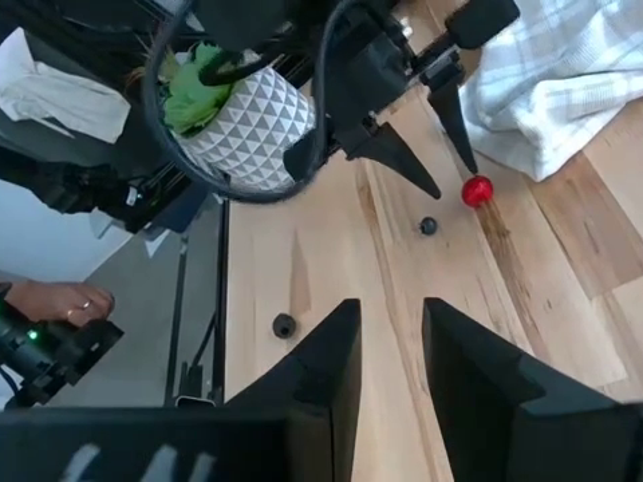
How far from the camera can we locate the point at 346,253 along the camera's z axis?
1.407ft

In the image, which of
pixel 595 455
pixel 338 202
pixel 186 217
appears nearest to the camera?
pixel 595 455

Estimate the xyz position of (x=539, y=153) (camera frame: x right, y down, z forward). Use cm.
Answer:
(15.5, -6.3, 29.9)

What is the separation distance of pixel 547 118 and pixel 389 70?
0.127 metres

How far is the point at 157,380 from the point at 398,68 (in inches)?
90.83

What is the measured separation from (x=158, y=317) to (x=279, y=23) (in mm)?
2515

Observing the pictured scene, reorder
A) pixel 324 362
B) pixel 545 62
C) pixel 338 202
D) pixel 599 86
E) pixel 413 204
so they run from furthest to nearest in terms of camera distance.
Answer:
pixel 338 202, pixel 413 204, pixel 545 62, pixel 599 86, pixel 324 362

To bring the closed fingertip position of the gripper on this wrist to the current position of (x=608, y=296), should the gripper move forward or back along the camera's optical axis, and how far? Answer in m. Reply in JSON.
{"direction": "forward", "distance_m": 0.145}

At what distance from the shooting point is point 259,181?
530 mm

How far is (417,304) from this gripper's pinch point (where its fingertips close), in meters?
0.250

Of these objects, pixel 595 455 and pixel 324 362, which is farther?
pixel 324 362

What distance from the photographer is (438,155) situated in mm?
397

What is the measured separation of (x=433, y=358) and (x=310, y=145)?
0.248 meters

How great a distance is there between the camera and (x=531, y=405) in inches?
2.19

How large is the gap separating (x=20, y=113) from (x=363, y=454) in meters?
1.767

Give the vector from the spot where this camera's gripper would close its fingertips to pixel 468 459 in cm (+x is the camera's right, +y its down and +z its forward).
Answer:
(0.6, 2.0, -3.4)

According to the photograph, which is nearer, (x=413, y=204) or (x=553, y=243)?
(x=553, y=243)

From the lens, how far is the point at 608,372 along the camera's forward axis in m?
0.238

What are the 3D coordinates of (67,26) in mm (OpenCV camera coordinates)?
(-303, -258, 544)

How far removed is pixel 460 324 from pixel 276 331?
1.179ft

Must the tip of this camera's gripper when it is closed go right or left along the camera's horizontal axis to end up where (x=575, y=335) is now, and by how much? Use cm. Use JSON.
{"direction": "right", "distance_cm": 13.8}

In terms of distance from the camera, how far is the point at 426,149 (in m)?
0.411

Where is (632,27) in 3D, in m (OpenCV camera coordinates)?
(0.200, -0.138, 0.263)

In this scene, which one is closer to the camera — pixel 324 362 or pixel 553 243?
pixel 324 362

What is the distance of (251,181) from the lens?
1.752 ft

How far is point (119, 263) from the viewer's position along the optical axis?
10.741 feet

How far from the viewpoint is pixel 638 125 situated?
0.280 metres
